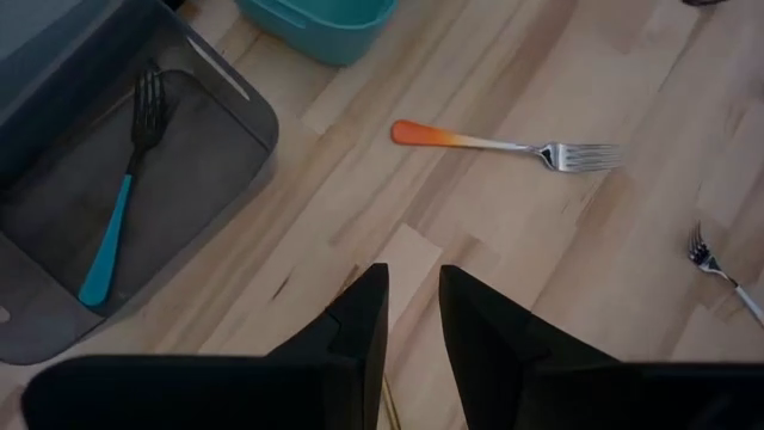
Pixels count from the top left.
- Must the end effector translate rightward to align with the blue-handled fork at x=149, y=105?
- No.
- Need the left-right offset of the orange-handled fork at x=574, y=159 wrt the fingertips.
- 16.5 centimeters right.
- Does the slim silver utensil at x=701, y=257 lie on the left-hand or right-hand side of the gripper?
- Right.
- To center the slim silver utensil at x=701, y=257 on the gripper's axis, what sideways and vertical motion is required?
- 29.2 centimeters right, then 10.5 centimeters down.
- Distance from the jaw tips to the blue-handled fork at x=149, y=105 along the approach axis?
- 21.1 centimeters.
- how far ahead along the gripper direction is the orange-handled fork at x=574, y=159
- 25.8 centimeters.
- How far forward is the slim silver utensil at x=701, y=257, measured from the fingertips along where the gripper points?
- 23.6 centimeters.
